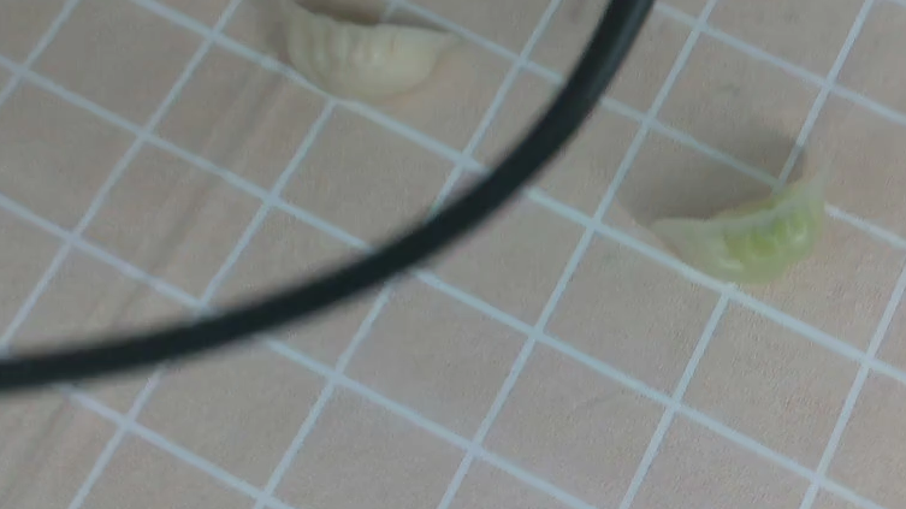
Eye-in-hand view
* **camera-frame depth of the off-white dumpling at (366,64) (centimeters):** 37.6
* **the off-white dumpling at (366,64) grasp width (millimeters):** 27
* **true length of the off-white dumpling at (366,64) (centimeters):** 5.1
